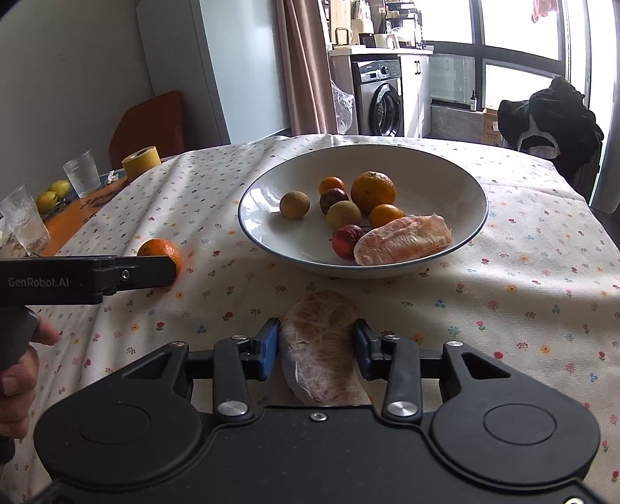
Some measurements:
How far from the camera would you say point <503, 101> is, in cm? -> Approx. 84.1 centimeters.
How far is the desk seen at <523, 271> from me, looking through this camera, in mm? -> Approx. 182 millimeters.
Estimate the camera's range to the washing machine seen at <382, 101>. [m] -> Approx. 1.626 meters.
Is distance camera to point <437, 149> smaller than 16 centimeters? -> No.
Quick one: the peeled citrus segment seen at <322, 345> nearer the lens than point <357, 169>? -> Yes.
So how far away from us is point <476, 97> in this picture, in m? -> Approx. 2.068 meters.
